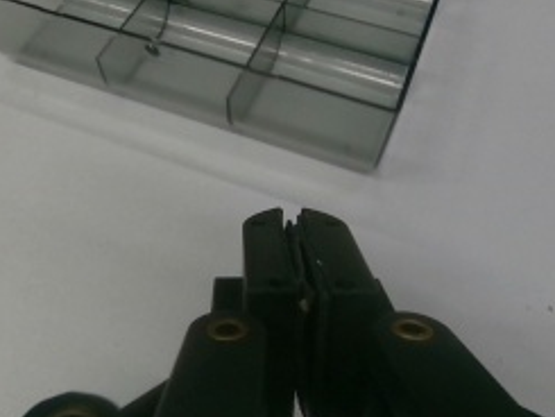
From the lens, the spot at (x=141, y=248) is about 185mm away.
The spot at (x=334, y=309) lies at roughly 78mm from the camera.
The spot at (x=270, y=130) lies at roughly 203mm from the camera.
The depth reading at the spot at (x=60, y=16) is 184mm.
